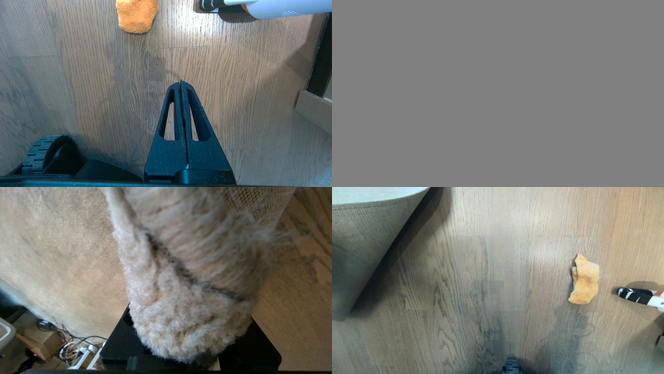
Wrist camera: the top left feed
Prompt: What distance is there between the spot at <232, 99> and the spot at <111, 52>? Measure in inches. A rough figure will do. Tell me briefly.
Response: Around 13 inches, point to point.

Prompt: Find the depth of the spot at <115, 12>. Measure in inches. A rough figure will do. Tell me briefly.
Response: I'd estimate 15 inches.

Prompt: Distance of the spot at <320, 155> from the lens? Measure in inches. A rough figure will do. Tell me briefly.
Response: Close to 18 inches.

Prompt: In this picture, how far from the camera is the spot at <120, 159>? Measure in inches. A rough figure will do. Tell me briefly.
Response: Its depth is about 20 inches.

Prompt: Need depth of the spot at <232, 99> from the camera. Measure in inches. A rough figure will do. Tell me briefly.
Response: The depth is 17 inches.

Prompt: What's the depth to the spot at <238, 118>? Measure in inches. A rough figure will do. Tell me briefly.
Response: It's about 17 inches away.

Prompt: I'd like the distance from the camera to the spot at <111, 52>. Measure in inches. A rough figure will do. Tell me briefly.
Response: Close to 16 inches.

